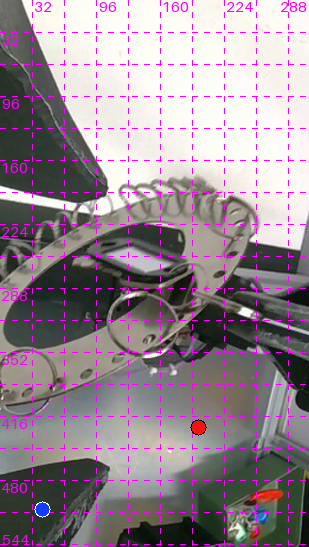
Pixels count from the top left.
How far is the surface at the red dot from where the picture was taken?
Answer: approx. 0.734 metres
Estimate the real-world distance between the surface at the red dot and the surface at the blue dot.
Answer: approx. 0.661 metres
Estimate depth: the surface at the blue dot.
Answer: approx. 0.104 metres
